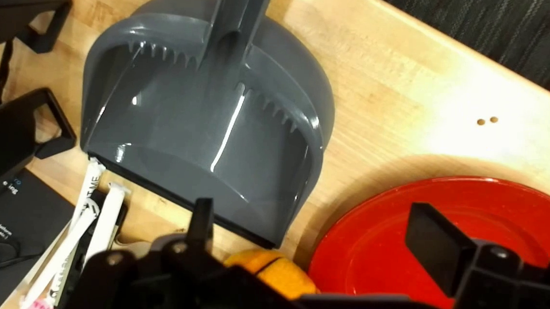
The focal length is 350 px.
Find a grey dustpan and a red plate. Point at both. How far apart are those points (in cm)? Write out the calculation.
Grey dustpan: at (208, 103), depth ≈ 32.9 cm
Red plate: at (503, 213), depth ≈ 30.8 cm
Gap across the image ≈ 27.6 cm
Depth gap = 32.9 − 30.8 = 2.1 cm
Distance = √(gap across the image² + depth gap²) = √(27.6² + 2.1²) = 27.7 cm
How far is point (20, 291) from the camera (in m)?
0.510
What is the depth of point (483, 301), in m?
0.086
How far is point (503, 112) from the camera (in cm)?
29.1
